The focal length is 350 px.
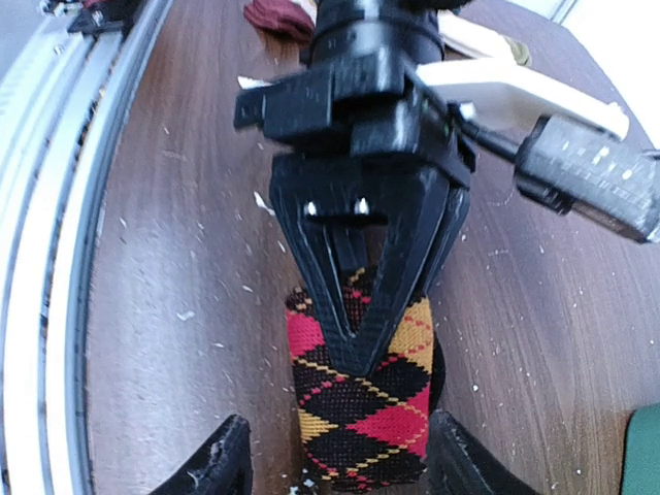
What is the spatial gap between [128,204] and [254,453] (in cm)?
14.6

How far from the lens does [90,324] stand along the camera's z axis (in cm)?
14.2

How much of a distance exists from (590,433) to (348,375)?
19.0 cm

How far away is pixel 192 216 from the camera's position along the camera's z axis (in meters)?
0.18

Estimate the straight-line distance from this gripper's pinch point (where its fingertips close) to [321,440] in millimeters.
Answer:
30

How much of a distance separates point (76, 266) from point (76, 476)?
0.355 ft

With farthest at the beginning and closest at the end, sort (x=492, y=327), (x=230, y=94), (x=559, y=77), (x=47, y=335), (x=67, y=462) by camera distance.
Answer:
(x=559, y=77) > (x=230, y=94) > (x=492, y=327) > (x=47, y=335) > (x=67, y=462)

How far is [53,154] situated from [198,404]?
0.605 feet

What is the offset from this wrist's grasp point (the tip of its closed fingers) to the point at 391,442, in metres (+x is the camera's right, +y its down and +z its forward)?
(0.018, 0.014, 0.016)

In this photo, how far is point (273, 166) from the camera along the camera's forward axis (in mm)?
134

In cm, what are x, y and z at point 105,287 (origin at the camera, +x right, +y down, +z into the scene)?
(-11.7, 2.2, 15.2)

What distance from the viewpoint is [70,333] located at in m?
0.14

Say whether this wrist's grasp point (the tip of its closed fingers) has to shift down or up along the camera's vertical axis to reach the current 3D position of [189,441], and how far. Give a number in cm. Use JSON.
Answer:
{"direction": "down", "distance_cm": 3.4}

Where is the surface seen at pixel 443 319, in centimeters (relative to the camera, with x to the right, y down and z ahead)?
(6.0, 4.1, 18.4)

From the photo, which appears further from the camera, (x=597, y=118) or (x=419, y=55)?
(x=419, y=55)

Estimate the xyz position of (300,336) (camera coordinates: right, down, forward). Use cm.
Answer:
(-1.4, 3.7, 13.8)

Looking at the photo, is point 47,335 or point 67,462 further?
point 47,335

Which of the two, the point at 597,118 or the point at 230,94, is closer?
the point at 597,118

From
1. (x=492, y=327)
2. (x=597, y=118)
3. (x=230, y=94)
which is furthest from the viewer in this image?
(x=230, y=94)

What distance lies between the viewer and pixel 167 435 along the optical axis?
0.426 feet

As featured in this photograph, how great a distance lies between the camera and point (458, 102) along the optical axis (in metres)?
0.11

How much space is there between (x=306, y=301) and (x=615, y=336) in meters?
0.24

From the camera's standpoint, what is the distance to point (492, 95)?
10.4 cm

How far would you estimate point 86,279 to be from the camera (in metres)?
0.15

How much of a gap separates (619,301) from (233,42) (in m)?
0.39

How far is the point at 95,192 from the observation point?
173 millimetres

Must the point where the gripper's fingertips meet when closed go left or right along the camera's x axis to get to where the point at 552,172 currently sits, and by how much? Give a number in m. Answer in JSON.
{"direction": "right", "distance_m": 0.062}
